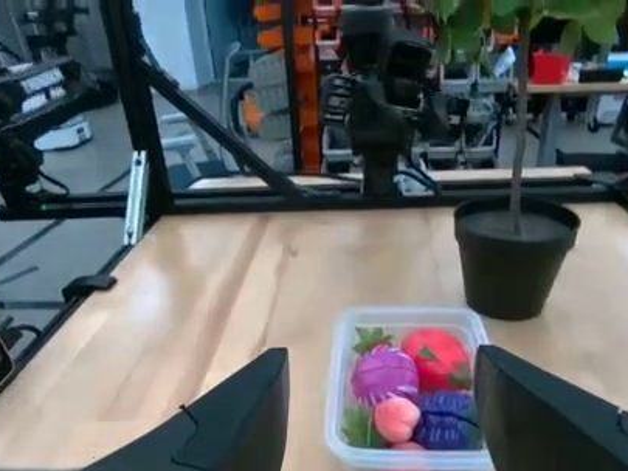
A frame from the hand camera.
What distance along the pointing axis separates the jaws from the red fruit at (434, 349) in mm? Roughly is fine. Around 266 millimetres.
Could you work out how far sideways the hand must move to line up with the red fruit at (434, 349) in mm? Roughly is fine. 73 millimetres right.
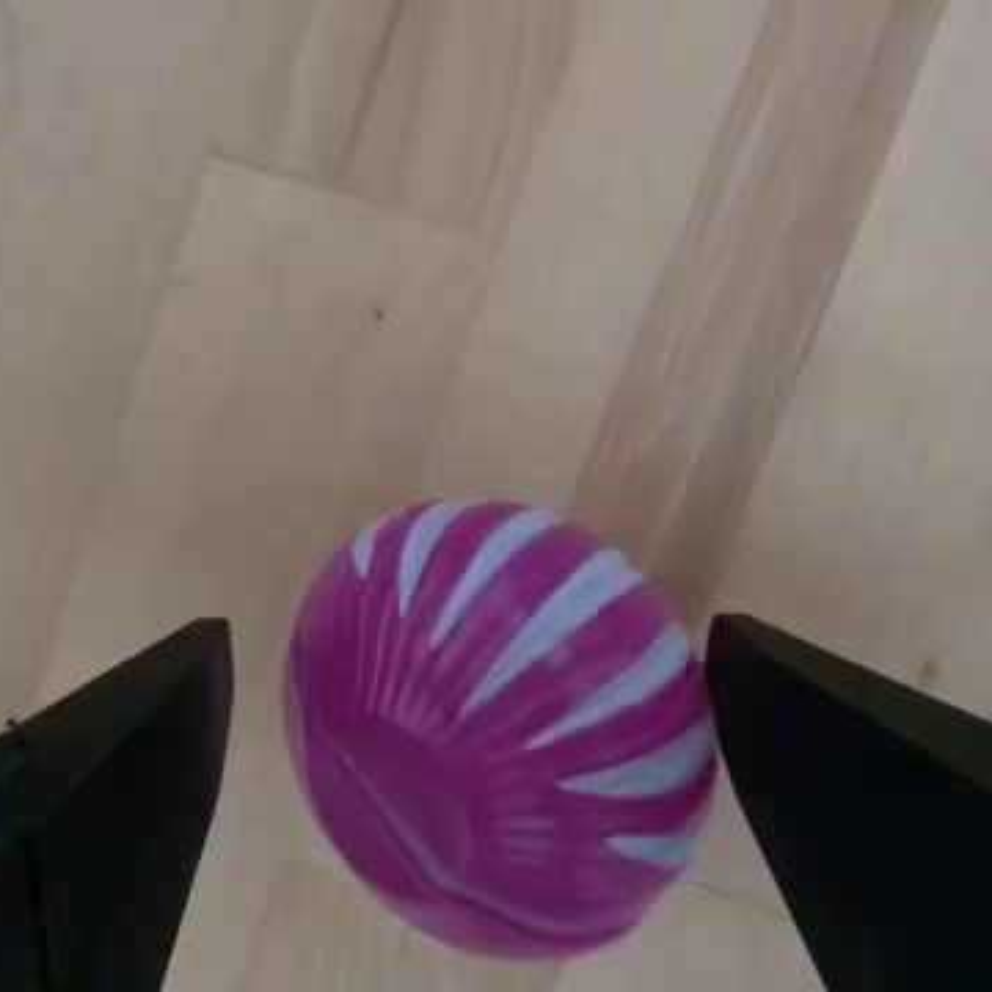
Could you work out how far sideways the hand must move to line up with the pink fruit at (497, 701) in mm? Roughly is fine. 2 millimetres right.
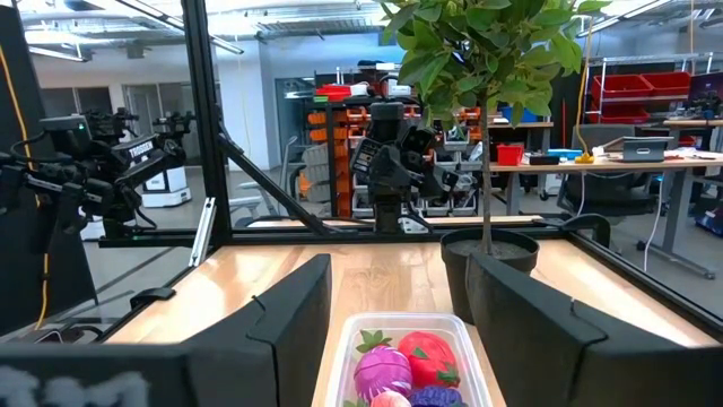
Could you work out how far sideways the hand must move to line up with the red fruit at (423, 346) in mm? Roughly is fine. 48 millimetres right.
